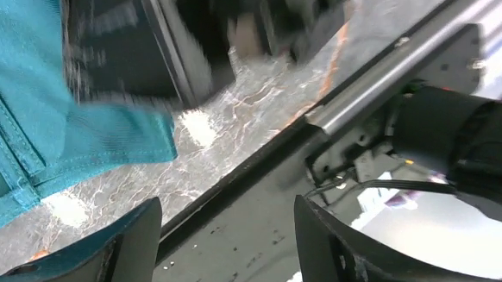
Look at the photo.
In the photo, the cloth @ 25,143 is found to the left of the gripper.
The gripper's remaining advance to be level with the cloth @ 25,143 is 4 centimetres.
